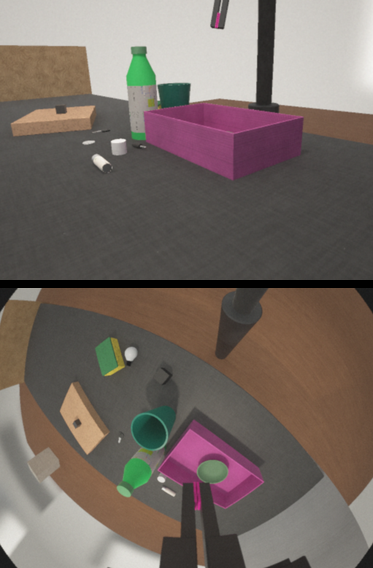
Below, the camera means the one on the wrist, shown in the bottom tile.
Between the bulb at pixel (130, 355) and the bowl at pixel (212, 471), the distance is thirty-six centimetres.
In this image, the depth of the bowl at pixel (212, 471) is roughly thirty-six centimetres.
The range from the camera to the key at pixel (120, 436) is thirty-eight centimetres.
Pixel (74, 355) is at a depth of thirty-one centimetres.
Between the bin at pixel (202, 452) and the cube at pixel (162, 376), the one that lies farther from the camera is the bin.
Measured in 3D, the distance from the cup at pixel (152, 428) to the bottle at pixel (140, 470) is ten centimetres.
